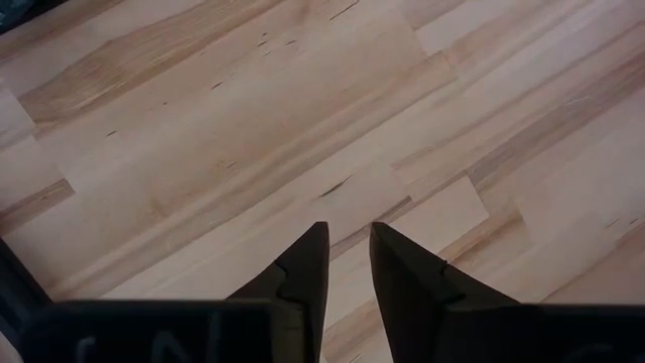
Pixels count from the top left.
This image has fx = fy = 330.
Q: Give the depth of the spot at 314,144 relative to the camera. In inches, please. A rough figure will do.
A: Around 10 in.
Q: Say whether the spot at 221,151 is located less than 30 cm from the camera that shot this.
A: Yes.
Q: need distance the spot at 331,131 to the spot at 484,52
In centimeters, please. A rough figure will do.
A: Around 14 cm.
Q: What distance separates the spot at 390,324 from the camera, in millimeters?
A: Around 86 mm.
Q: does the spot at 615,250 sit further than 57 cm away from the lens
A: No.
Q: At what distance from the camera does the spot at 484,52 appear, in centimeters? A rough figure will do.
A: Around 26 cm.
